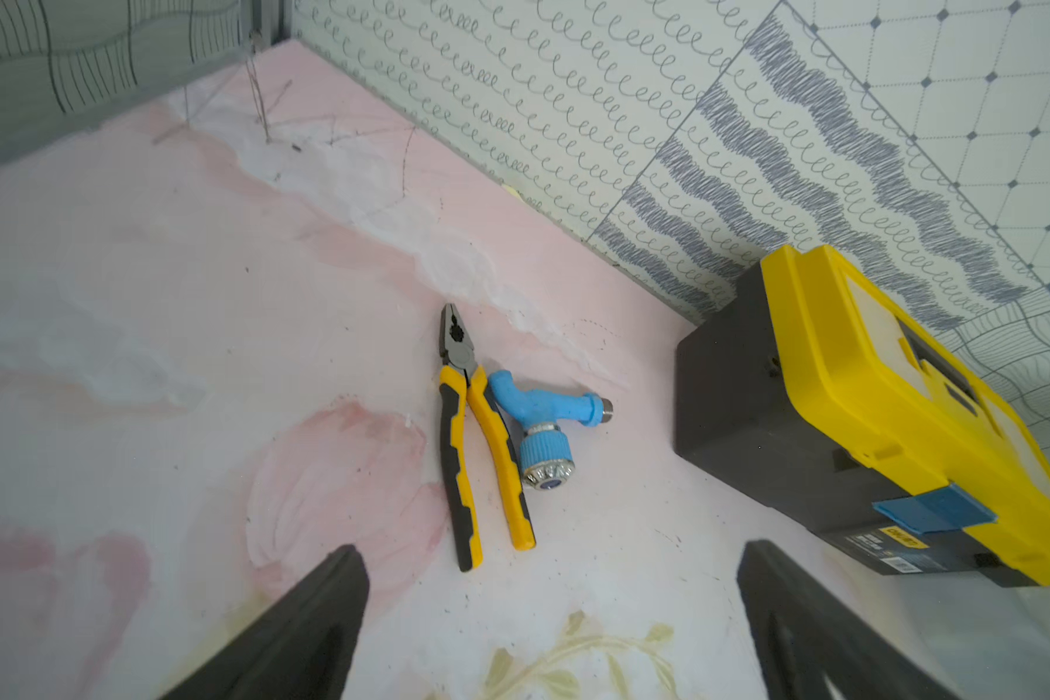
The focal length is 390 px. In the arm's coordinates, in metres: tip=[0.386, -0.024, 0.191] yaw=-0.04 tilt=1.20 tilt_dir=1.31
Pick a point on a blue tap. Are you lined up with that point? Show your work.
Blue tap: at (542, 419)
Spot straight below the gripper: (397, 628)
Gap right in the image ≈ 0.069 m
Gap up in the image ≈ 0.122 m
Image right, in the arm's axes = (cos(yaw), sin(yaw)) = (cos(-0.04), sin(-0.04)) = (0.999, -0.040)
Image up, in the arm's axes = (-sin(yaw), cos(yaw)) = (0.040, 0.999)
Move = gap right × image right + gap up × image up = 0.069 × (0.999, -0.040) + 0.122 × (0.040, 0.999) = (0.074, 0.119) m
Target = tip + move = (0.386, -0.024) + (0.074, 0.119) = (0.460, 0.095) m
Length of the move = √(0.074² + 0.119²) = 0.140 m
Lined up (within 0.02 m)? 0.140 ≥ 0.02, so no
